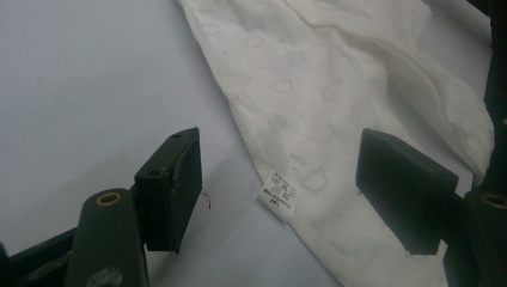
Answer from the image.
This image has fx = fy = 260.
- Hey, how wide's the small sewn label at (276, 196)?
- That'd be about 22 millimeters.
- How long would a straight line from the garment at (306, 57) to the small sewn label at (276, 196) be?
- Straight line: 117 millimeters.
